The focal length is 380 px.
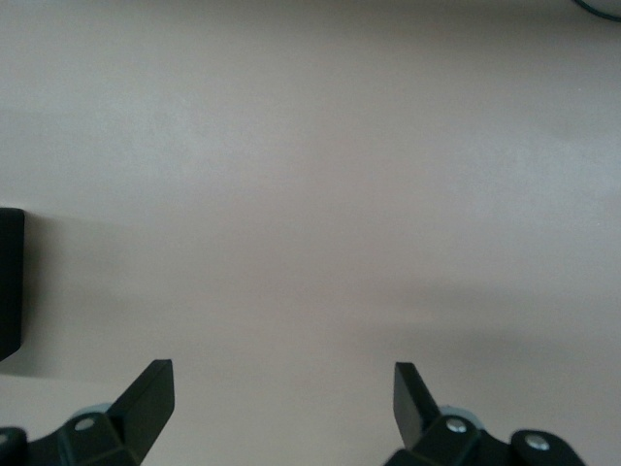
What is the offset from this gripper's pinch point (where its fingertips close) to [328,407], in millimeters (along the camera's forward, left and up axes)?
(410, -35, -205)

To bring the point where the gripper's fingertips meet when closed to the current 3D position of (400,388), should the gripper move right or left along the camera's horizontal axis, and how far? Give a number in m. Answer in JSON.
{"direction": "right", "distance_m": 0.044}

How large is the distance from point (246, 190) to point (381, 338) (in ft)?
0.970

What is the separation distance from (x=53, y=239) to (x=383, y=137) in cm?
51.2

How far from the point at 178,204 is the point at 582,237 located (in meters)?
0.591

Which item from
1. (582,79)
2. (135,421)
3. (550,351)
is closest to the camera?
(135,421)

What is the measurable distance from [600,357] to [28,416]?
883 millimetres

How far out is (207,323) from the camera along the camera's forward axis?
566 mm

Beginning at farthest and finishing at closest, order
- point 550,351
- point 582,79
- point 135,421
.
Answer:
point 550,351 > point 582,79 > point 135,421

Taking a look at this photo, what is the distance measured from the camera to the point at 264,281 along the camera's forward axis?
55.7 cm

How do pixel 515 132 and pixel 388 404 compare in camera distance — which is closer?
pixel 515 132

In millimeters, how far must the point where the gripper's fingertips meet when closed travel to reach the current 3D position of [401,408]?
52

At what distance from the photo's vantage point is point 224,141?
539mm

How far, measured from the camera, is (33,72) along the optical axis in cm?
53.6

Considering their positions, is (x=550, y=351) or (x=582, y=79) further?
(x=550, y=351)

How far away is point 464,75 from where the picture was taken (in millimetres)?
521

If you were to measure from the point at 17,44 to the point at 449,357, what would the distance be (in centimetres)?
77.6

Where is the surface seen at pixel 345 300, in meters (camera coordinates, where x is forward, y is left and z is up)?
(0.557, -0.049, -0.098)

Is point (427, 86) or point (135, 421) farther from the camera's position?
point (427, 86)

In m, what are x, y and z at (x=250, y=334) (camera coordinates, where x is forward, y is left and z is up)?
(0.566, 0.094, -0.151)

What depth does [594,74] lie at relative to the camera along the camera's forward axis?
1.695ft

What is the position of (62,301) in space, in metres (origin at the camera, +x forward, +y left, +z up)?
(0.568, 0.382, -0.102)

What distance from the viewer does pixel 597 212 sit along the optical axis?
0.535 meters

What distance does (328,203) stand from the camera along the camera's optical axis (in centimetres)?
54.4

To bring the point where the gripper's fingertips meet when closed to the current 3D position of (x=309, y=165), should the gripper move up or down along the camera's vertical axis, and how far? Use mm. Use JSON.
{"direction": "up", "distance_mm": 159}

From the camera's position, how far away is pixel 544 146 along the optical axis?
20.78 inches

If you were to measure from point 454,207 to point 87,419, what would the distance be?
1.694 ft
